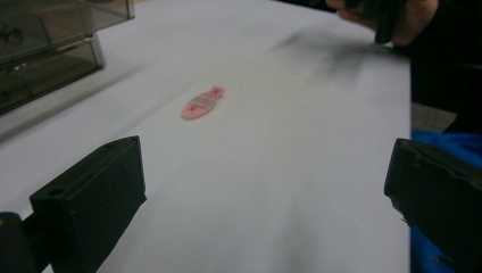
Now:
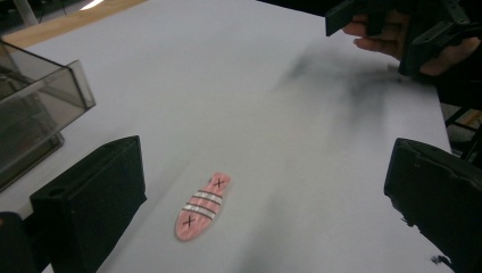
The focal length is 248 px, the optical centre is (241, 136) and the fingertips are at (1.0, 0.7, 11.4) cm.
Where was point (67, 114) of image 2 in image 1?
[110, 20]
